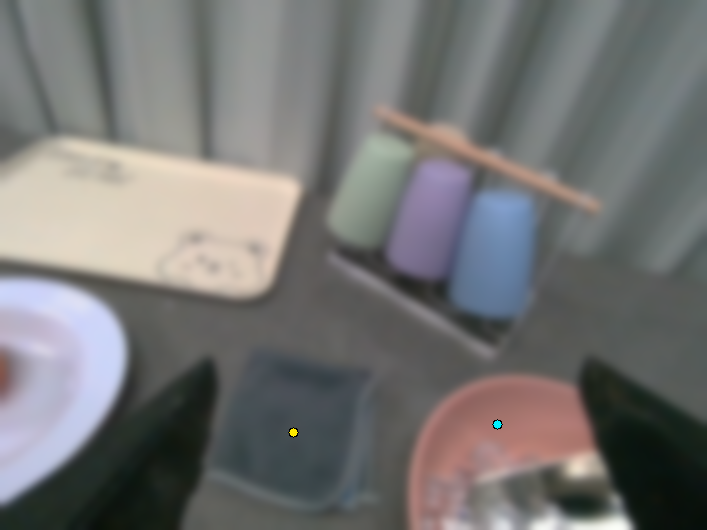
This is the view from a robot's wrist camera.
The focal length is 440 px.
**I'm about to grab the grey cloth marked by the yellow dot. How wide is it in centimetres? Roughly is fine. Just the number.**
13

